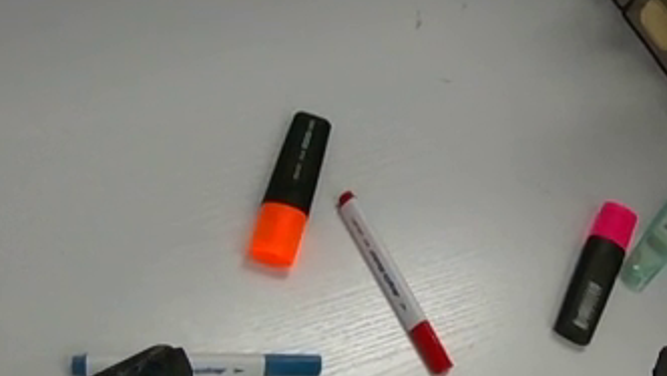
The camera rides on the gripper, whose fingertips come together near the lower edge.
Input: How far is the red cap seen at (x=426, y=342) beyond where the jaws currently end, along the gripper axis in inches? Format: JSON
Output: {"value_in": 6.6}
